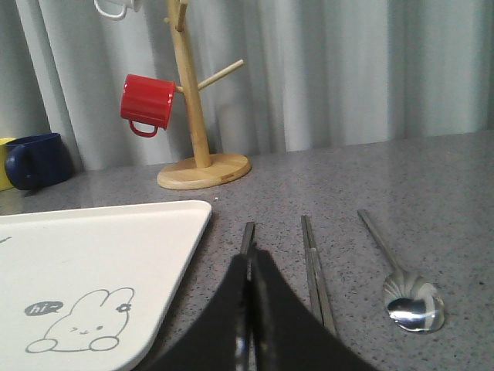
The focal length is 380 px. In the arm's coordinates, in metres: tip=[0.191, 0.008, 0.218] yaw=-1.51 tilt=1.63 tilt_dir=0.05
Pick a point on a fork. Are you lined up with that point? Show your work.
Fork: at (248, 234)
Where the gripper would land if lowered vertically: below the picture
Gap right in the picture ~ -0.016 m
Gap up in the picture ~ 0.253 m
Picture right, in the arm's axes = (cos(yaw), sin(yaw)) = (cos(-1.51), sin(-1.51)) = (0.061, -0.998)
Picture up, in the arm's axes = (-sin(yaw), cos(yaw)) = (0.998, 0.061)
Move = gap right * picture right + gap up * picture up = -0.016 * (0.061, -0.998) + 0.253 * (0.998, 0.061) = (0.252, 0.031) m
Goal = tip + move = (0.191, 0.008) + (0.252, 0.031) = (0.443, 0.039) m
Distance to move = sqrt(0.252**2 + 0.031**2) = 0.254 m
Lined up (within 0.02 m)? 0.254 >= 0.02, so no
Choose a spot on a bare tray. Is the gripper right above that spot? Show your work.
Bare tray: at (100, 256)
Where the gripper would land if lowered vertically: below the picture
Gap right in the picture ~ -0.166 m
Gap up in the picture ~ 0.242 m
Picture right, in the arm's axes = (cos(yaw), sin(yaw)) = (cos(-1.51), sin(-1.51)) = (0.061, -0.998)
Picture up, in the arm's axes = (-sin(yaw), cos(yaw)) = (0.998, 0.061)
Move = gap right * picture right + gap up * picture up = -0.166 * (0.061, -0.998) + 0.242 * (0.998, 0.061) = (0.231, 0.180) m
Goal = tip + move = (0.191, 0.008) + (0.231, 0.180) = (0.422, 0.188) m
Distance to move = sqrt(0.231**2 + 0.180**2) = 0.293 m
Lined up (within 0.02 m)? 0.293 >= 0.02, so no
